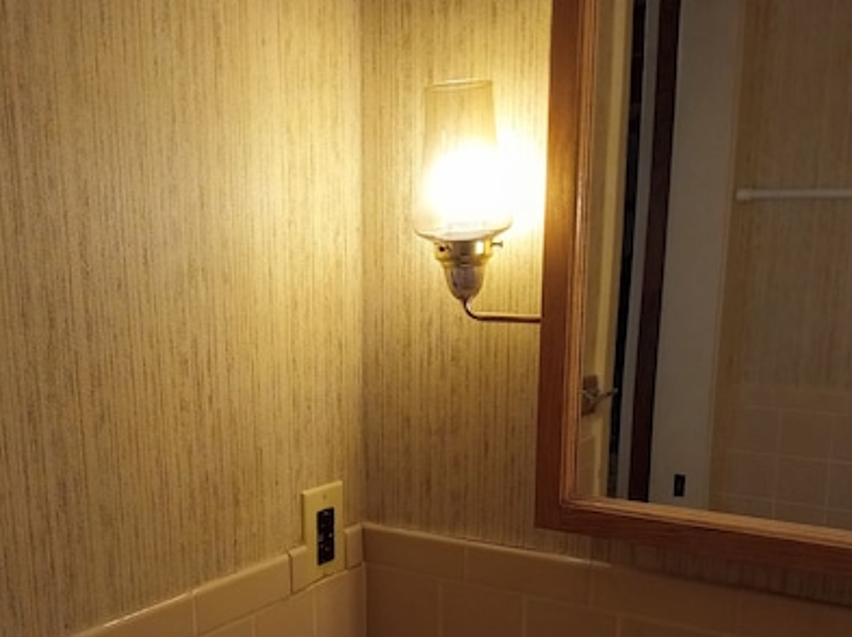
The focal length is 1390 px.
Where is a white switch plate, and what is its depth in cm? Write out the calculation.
Pixel: (311, 525)
Endpoints: (324, 484), (324, 575)
Size in pixels = 575 - 484 = 91 px
Physical size ≈ 10.5 cm
Depth = focal length * physical size / size in pixels = 1390 * 10.5 / 91 = 160.4 cm
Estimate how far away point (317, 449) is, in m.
1.596
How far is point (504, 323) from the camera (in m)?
1.523
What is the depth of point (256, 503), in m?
1.519
